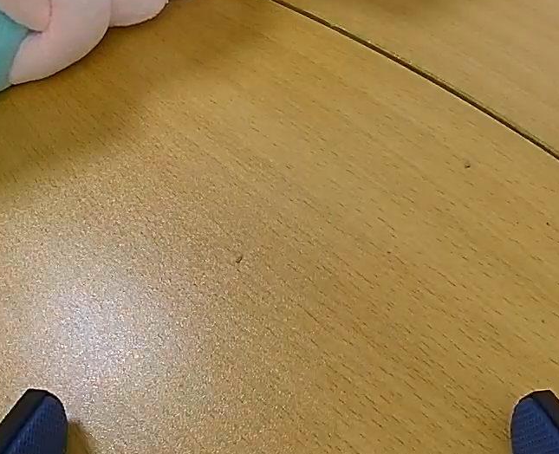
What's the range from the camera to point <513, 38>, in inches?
Seen from the camera, point <513, 38> lies at a depth of 8.2 inches.
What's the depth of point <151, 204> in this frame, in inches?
The depth of point <151, 204> is 6.0 inches.
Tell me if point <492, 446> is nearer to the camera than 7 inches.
Yep.
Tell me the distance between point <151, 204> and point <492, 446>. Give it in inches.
The vector from point <151, 204> to point <492, 446> has a length of 4.5 inches.
